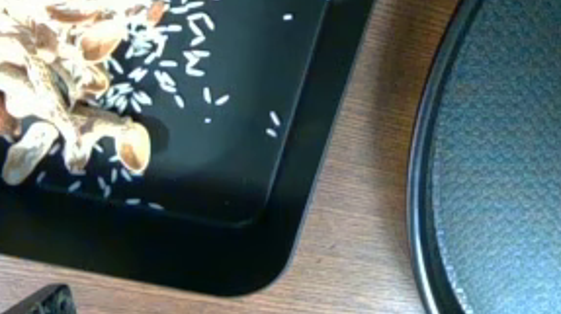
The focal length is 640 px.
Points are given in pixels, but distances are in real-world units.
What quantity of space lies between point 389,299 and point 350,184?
68 millimetres

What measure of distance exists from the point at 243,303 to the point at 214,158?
0.079 meters

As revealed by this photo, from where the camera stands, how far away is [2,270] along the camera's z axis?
30.5 cm

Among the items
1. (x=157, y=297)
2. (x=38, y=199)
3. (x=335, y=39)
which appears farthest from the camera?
(x=157, y=297)

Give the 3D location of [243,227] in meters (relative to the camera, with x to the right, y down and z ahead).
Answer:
(-0.016, 0.031, 0.296)

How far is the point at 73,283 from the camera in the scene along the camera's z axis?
12.22 inches

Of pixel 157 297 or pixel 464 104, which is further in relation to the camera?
pixel 157 297

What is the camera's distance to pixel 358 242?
30.6 centimetres

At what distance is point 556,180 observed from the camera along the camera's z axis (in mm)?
292

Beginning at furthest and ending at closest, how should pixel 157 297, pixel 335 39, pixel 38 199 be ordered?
pixel 157 297 > pixel 38 199 > pixel 335 39

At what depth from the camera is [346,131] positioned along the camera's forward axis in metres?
0.283

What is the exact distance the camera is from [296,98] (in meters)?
0.272

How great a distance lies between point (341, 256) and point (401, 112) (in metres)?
0.077

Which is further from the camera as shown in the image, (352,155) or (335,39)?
(352,155)

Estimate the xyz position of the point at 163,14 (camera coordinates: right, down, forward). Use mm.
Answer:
(-47, -58, 256)

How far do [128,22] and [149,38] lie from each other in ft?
0.035

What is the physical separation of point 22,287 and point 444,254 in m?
0.197

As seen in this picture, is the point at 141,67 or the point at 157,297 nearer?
the point at 141,67

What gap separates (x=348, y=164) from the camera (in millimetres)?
290

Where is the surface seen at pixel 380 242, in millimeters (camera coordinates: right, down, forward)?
(48, 41, 307)

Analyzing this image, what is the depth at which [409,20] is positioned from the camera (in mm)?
263

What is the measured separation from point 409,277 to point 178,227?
11.5 cm

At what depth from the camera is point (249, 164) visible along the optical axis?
0.935ft
